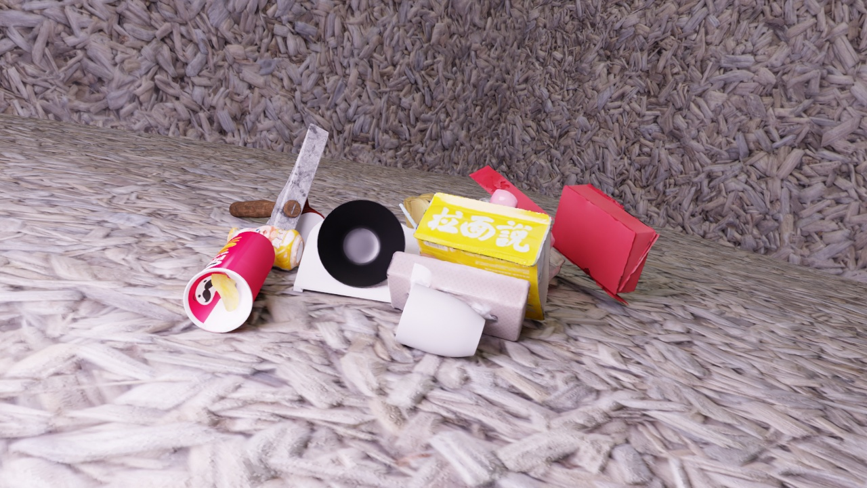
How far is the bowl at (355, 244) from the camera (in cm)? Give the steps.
Edge pixels: (317, 243), (405, 243)
Actual span across the view ≈ 12.7 cm
Apparent span = 405 − 317 = 88 px
Focal length ≈ 620 px
Distance = focal length × actual span ÷ apparent span = 620 × 12.7 ÷ 88 = 89.5 cm
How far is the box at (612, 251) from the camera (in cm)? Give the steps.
Edge pixels: (558, 206), (643, 269)
Actual span across the view ≈ 21.3 cm
Apparent span = √((643 − 558)² + (269 − 206)²) = 106 px
Distance = focal length × actual span ÷ apparent span = 620 × 21.3 ÷ 106 = 124.6 cm
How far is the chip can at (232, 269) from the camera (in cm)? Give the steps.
Edge pixels: (271, 243), (192, 322)
Actual span across the view ≈ 13.5 cm
Apparent span = √((271 − 192)² + (322 − 243)²) = 112 px
Distance = focal length × actual span ÷ apparent span = 620 × 13.5 ÷ 112 = 74.7 cm
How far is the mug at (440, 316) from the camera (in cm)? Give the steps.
Edge pixels: (402, 311), (480, 337)
Actual span across the view ≈ 9.7 cm
Apparent span = √((480 − 402)² + (337 − 311)²) = 82 px
Distance = focal length × actual span ÷ apparent span = 620 × 9.7 ÷ 82 = 73.3 cm
